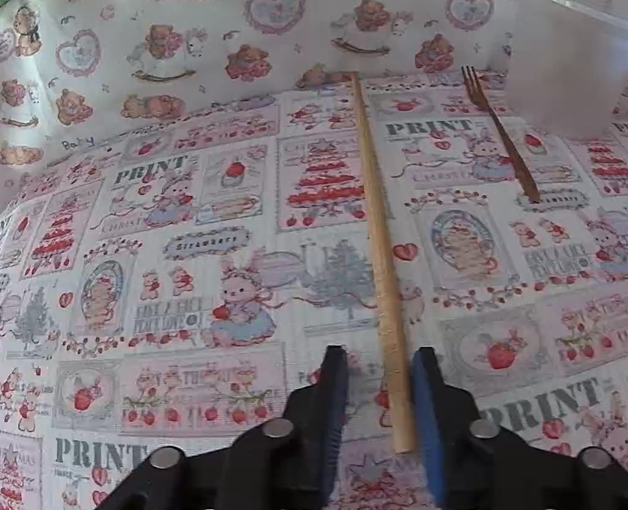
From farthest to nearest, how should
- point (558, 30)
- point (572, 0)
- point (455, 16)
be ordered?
point (455, 16) → point (558, 30) → point (572, 0)

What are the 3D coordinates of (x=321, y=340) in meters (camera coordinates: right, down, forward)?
(0.003, 0.032, 0.138)

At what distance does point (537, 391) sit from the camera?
11.1cm

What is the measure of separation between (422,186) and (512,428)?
0.393 feet

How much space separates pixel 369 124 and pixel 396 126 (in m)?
0.016

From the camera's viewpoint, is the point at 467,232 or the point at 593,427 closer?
the point at 593,427

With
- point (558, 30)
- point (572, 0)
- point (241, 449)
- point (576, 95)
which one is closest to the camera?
point (241, 449)

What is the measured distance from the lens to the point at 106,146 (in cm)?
24.7

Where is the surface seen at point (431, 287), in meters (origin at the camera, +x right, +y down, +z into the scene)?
(0.047, 0.013, 0.144)

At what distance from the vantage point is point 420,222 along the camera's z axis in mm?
164

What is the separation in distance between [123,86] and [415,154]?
0.197m

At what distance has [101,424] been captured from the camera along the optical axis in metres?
0.127

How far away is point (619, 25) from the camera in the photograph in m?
0.112

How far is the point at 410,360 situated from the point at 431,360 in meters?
0.026

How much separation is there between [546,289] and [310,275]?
101mm

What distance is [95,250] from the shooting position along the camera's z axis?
185 mm

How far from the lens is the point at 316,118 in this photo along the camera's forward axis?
0.222 meters

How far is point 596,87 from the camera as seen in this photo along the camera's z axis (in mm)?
154

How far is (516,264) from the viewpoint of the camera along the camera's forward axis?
144mm

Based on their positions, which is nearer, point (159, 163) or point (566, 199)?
point (566, 199)

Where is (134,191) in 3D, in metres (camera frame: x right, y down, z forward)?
(-0.111, -0.038, 0.207)

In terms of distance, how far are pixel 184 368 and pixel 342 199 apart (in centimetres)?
10.5

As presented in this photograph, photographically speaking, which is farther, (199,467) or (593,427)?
(593,427)
